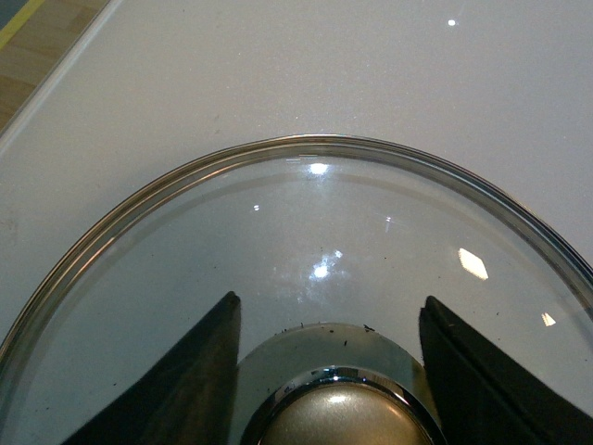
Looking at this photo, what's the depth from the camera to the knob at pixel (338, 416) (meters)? 0.076m
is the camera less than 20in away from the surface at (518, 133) yep
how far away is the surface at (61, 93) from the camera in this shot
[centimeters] 20.4cm
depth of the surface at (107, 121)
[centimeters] 19.7cm
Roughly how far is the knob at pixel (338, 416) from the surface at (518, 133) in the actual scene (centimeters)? 19.2cm
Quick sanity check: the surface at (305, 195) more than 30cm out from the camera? nope
